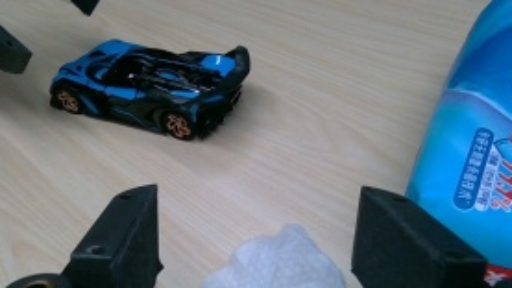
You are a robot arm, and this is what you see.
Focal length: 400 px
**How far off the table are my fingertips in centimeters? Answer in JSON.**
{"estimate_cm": 7.7}

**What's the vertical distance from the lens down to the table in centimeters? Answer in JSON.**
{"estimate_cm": 16.3}

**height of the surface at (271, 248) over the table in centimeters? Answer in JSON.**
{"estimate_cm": 1.7}

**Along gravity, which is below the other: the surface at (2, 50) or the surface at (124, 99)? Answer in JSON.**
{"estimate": "surface at (124, 99)"}

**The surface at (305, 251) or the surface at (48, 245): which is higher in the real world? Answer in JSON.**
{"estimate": "surface at (305, 251)"}

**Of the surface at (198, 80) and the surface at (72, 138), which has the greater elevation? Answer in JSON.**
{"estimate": "surface at (198, 80)"}

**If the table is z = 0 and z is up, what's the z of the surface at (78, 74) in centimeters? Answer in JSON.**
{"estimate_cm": 2.4}

